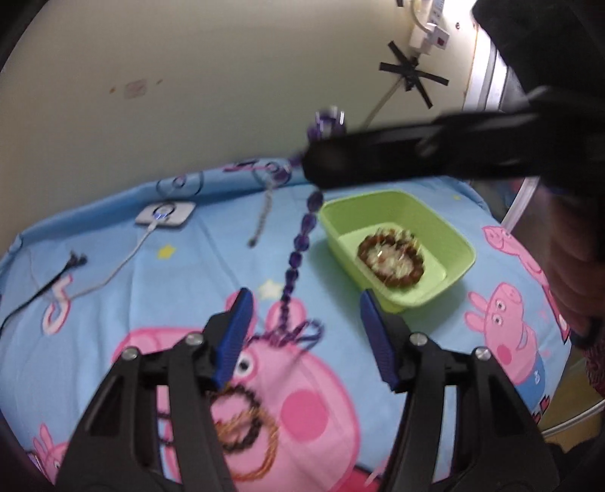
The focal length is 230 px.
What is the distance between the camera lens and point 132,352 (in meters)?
0.061

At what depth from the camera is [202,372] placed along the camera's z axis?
0.063 m

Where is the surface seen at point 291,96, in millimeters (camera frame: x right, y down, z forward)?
(-22, -232, 324)

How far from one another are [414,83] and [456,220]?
0.299 m

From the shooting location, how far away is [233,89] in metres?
0.281

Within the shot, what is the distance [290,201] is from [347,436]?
1.075 ft

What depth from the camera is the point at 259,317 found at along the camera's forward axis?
22.3 cm

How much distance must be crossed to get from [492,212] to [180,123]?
0.806m

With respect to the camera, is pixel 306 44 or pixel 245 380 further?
pixel 306 44

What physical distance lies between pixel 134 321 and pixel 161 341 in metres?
0.044

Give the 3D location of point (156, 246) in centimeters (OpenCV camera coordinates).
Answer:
(-20.5, 0.8, 27.5)

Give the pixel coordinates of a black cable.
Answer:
(72, 261)

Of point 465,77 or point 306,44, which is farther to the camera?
point 465,77

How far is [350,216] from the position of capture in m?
0.315

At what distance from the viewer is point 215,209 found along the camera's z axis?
34.2cm

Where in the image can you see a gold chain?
(242,428)

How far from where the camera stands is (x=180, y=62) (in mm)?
218

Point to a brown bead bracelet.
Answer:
(391, 257)

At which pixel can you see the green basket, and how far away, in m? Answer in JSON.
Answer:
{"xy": [446, 231], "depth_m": 0.287}

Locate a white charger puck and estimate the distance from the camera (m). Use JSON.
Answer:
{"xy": [166, 216], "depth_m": 0.309}

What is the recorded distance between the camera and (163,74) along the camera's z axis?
0.714 ft

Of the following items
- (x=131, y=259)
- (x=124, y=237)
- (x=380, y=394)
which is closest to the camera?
(x=380, y=394)
